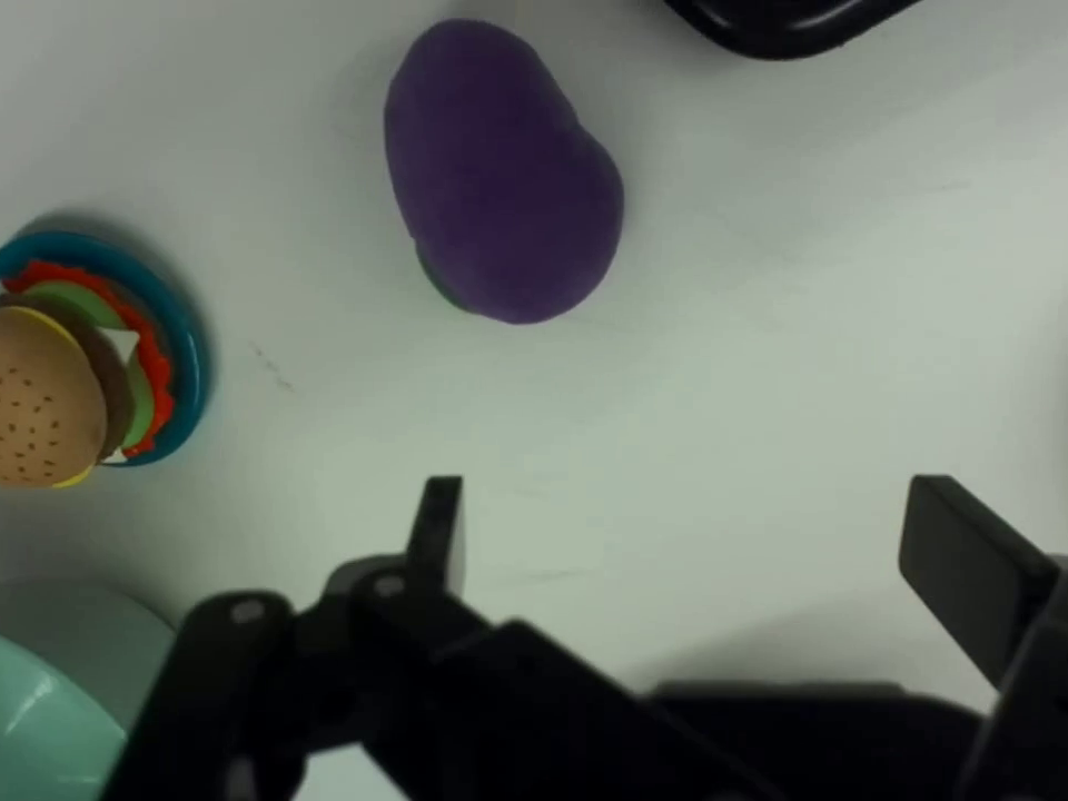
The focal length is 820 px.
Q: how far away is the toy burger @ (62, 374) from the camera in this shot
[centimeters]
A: Around 27.3 cm
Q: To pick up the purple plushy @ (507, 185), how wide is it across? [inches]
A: Around 2.3 in
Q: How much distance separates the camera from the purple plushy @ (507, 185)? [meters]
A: Around 0.222 m
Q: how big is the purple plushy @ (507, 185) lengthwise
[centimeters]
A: Around 8.5 cm
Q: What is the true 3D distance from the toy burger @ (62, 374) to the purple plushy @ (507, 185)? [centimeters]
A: Around 16.5 cm
